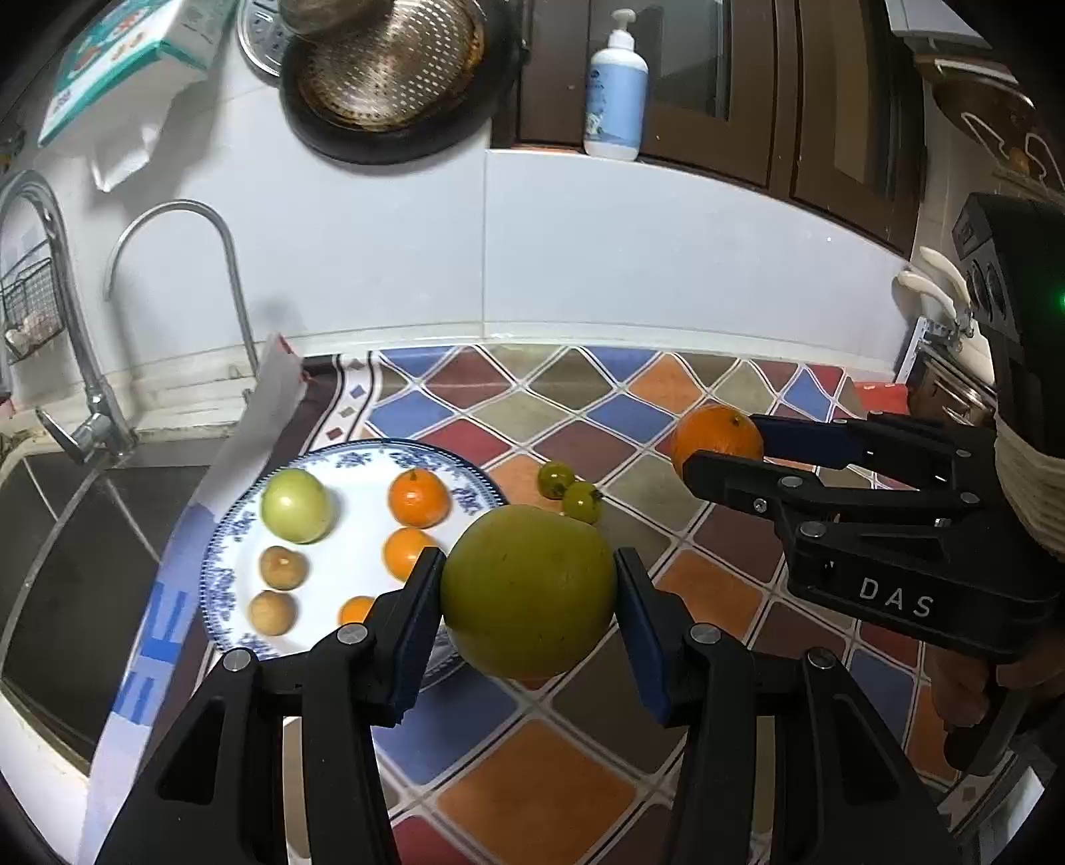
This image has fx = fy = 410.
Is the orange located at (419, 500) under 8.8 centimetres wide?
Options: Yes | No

Yes

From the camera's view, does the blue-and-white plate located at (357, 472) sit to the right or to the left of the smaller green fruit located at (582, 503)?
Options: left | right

left

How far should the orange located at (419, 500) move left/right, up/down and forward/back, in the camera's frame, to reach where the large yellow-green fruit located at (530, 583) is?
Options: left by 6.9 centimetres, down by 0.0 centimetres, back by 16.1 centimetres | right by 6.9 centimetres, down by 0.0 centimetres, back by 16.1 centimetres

right by 6.9 centimetres, down by 0.0 centimetres, back by 16.1 centimetres

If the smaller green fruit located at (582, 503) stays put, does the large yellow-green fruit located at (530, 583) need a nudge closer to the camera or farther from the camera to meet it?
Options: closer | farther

farther

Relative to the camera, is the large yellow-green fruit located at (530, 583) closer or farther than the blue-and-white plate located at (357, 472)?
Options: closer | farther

closer

